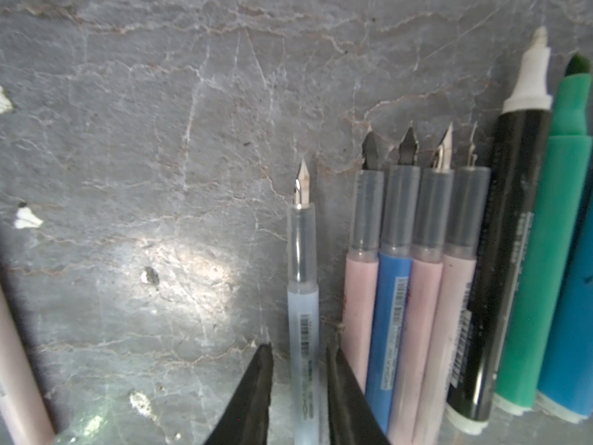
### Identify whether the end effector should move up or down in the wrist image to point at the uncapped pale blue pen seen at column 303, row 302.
Up.

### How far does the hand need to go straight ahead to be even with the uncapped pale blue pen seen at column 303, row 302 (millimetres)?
7 millimetres.

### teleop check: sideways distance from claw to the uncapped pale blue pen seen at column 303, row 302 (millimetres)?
4 millimetres right.

